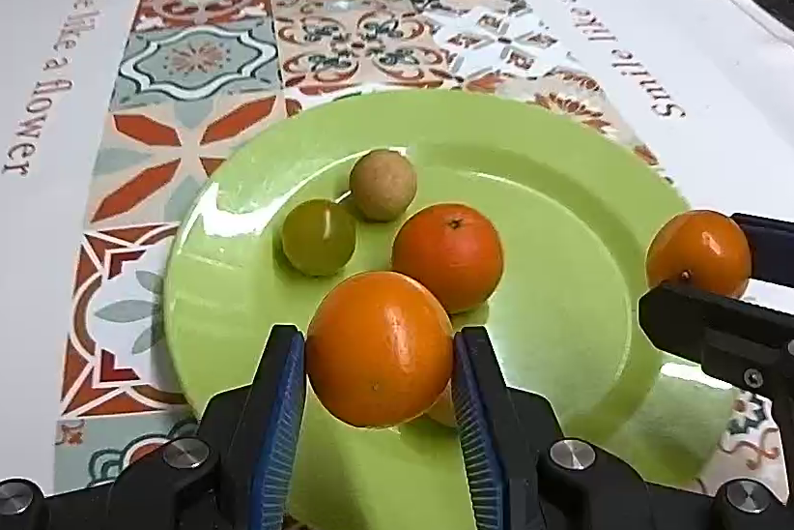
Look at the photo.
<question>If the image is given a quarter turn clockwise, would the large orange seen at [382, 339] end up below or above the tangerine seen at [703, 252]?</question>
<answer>above</answer>
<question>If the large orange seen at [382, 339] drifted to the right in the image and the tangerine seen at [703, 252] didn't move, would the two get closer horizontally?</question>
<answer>yes</answer>
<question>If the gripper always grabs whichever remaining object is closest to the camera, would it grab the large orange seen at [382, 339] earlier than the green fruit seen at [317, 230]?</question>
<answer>yes</answer>
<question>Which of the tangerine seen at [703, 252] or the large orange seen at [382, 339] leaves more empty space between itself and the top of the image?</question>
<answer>the large orange</answer>
